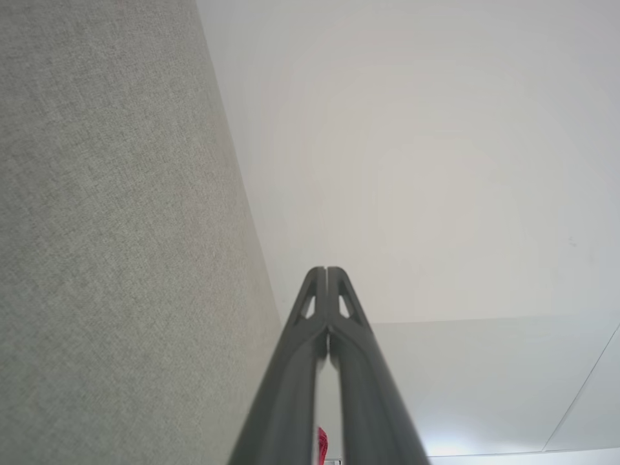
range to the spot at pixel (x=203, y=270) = 27.8 centimetres.
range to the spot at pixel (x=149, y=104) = 22.5 centimetres.
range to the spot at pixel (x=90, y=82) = 17.4 centimetres.
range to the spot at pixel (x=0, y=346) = 12.9 centimetres.
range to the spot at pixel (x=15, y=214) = 13.6 centimetres.
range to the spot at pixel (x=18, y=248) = 13.7 centimetres.
